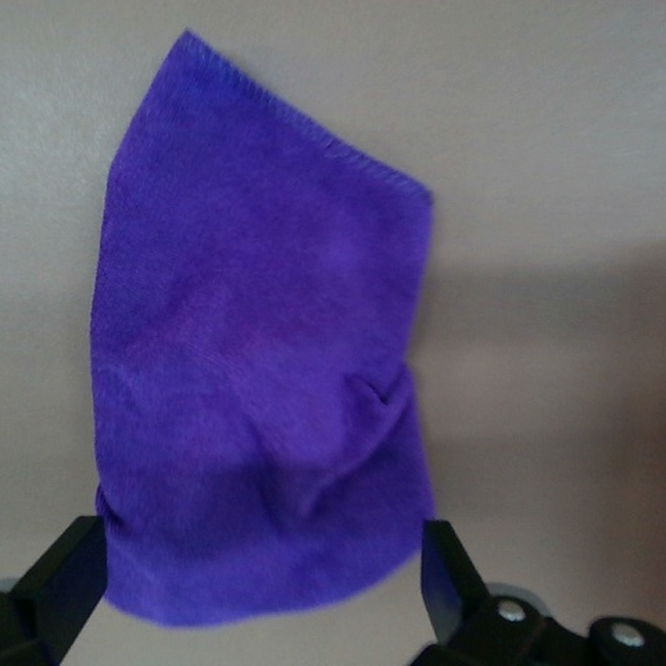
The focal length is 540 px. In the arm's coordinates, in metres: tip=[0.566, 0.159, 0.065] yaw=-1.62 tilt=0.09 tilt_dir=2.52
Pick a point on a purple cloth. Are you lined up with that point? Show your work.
Purple cloth: pixel (265, 489)
Going straight down, the gripper lands at: (281, 466)
Offset right in the image ≈ -0.006 m
Offset up in the image ≈ -0.010 m
Image right, in the arm's axes = (cos(yaw), sin(yaw)) = (cos(-1.62), sin(-1.62)) = (-0.049, -0.999)
Image up, in the arm's axes = (-sin(yaw), cos(yaw)) = (0.999, -0.049)
Move = offset right × image right + offset up × image up = -0.006 × (-0.049, -0.999) + (-0.010) × (0.999, -0.049) = (-0.010, 0.006) m
Goal = tip + move = (0.566, 0.159) + (-0.010, 0.006) = (0.556, 0.165) m
Distance to move = √((-0.010)² + 0.006²) = 0.012 m
Lined up (within 0.02 m)? 0.012 < 0.02, so yes
